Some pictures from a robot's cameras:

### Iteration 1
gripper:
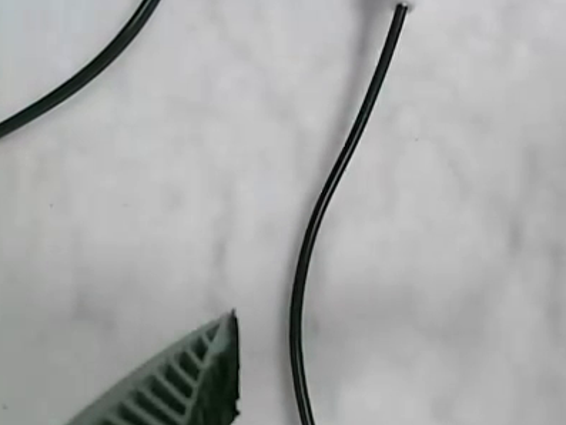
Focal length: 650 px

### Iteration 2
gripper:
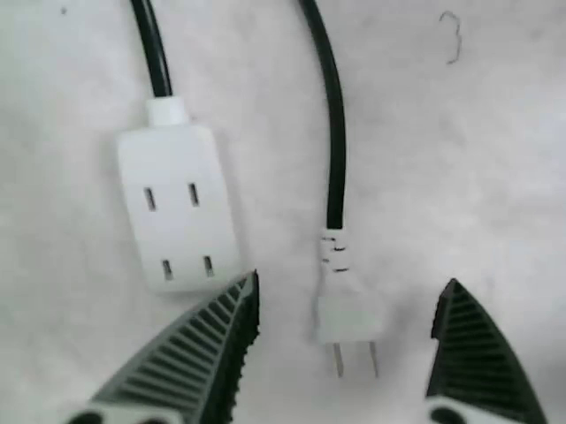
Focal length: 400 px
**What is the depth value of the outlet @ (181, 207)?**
13.6 centimetres

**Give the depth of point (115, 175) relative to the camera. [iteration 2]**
13.7 centimetres

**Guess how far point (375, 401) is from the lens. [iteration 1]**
16.5 centimetres

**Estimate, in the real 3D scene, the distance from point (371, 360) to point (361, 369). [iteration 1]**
0.3 centimetres

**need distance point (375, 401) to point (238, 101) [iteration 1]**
8.9 centimetres

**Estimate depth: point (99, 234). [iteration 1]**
17.6 centimetres

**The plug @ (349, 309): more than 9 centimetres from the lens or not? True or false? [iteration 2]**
True

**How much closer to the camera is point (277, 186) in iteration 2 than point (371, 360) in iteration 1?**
2.8 centimetres

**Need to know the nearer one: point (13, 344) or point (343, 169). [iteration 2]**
Point (343, 169)

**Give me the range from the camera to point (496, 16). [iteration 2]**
12.1 centimetres

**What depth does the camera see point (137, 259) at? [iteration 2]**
14.6 centimetres

